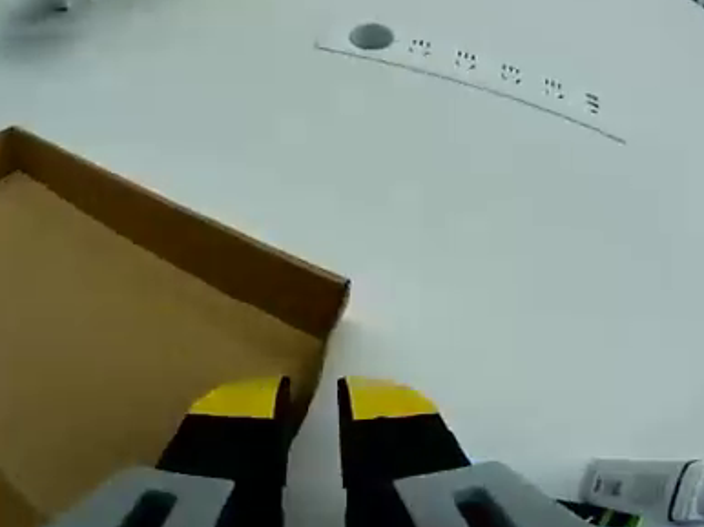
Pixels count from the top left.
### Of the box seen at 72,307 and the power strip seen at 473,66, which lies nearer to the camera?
box

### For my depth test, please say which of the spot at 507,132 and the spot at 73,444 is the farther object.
spot at 507,132

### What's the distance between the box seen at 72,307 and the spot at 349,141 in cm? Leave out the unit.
20.8

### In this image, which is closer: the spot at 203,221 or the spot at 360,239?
spot at 203,221

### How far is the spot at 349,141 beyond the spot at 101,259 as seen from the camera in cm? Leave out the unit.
5.9

